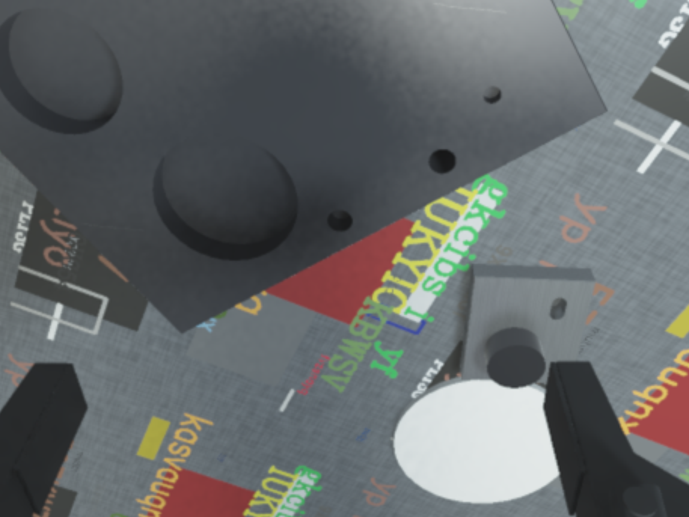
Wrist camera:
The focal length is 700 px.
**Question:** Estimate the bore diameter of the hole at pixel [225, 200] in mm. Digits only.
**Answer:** 46

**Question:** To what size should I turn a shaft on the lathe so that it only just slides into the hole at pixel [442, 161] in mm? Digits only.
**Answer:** 8

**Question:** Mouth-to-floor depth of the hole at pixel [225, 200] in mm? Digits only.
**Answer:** 10

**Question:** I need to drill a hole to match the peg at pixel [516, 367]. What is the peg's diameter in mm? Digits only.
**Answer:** 26

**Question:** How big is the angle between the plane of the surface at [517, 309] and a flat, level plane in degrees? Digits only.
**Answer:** 0

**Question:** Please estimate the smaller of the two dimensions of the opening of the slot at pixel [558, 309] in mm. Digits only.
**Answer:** 7

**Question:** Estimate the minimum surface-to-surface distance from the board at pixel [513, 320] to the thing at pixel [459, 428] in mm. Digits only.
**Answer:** 5

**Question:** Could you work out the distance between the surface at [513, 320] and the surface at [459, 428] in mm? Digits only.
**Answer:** 79

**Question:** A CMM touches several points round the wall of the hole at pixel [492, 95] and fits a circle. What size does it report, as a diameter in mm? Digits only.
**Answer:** 5

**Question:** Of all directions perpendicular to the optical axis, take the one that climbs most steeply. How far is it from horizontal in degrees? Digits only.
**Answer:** 35

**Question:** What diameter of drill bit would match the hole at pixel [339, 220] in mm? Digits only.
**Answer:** 8

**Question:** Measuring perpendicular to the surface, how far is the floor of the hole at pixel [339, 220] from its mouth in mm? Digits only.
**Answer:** 8

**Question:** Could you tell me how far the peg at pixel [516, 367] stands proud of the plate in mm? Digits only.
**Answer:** 12

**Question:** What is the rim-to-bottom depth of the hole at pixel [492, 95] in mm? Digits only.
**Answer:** 5

